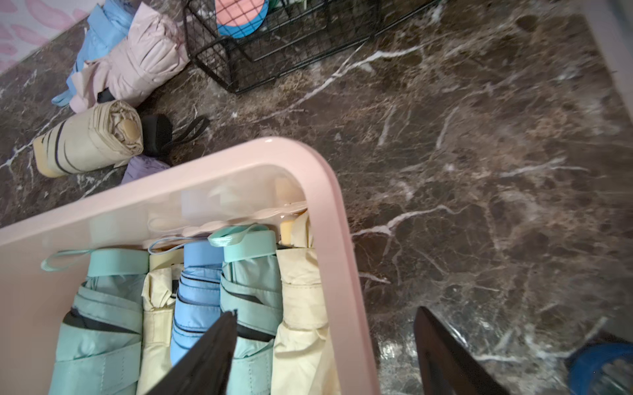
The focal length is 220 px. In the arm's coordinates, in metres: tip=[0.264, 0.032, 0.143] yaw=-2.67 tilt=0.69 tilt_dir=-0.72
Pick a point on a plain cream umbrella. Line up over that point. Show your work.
Plain cream umbrella: pixel (95, 140)
Spot straight below the gripper: (325, 326)
Offset right in the picture ≈ -0.280 m
Offset up in the picture ≈ 0.135 m
Picture right, in the arm's axes = (cos(yaw), sin(yaw)) = (cos(-2.67), sin(-2.67)) = (-0.891, -0.454)
Picture up, in the arm's axes = (-sin(yaw), cos(yaw)) = (0.454, -0.891)
Move = offset right * picture right + offset up * picture up = -0.280 * (-0.891, -0.454) + 0.135 * (0.454, -0.891) = (0.311, 0.007) m
Target = tip + move = (0.264, 0.032) + (0.311, 0.007) = (0.575, 0.039) m
Length of the move = sqrt(0.311^2 + 0.007^2) = 0.311 m
Lined up before the move (within 0.02 m)? 0.311 >= 0.02, so no
